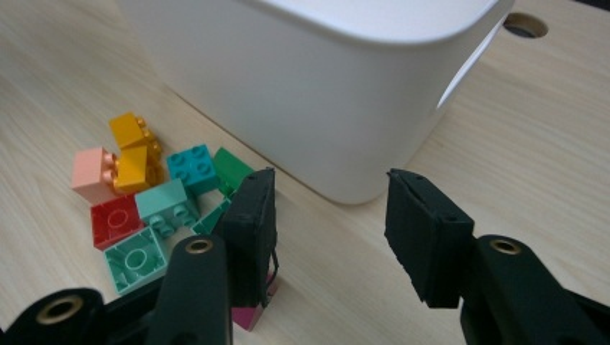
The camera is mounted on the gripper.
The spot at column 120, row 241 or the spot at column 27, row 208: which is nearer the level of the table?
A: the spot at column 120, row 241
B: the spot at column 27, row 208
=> B
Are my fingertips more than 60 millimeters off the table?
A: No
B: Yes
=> B
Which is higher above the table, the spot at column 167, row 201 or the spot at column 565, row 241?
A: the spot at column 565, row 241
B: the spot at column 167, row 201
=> B
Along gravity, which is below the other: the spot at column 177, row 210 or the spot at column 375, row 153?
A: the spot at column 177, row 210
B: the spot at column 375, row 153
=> A
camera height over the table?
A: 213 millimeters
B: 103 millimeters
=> A
